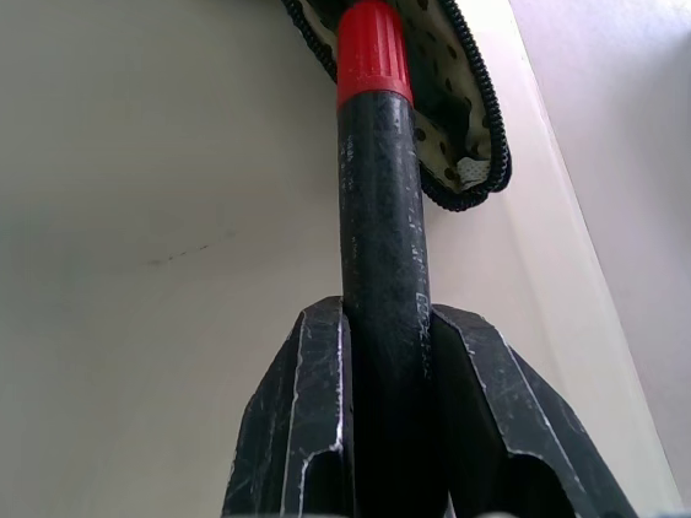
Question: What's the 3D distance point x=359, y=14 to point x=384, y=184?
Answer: 5.1 cm

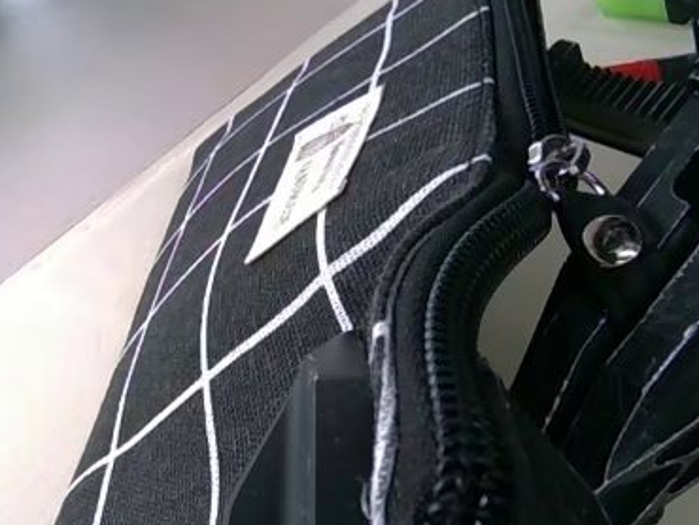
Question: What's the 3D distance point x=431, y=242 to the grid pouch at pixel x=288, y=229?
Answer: 6.1 cm

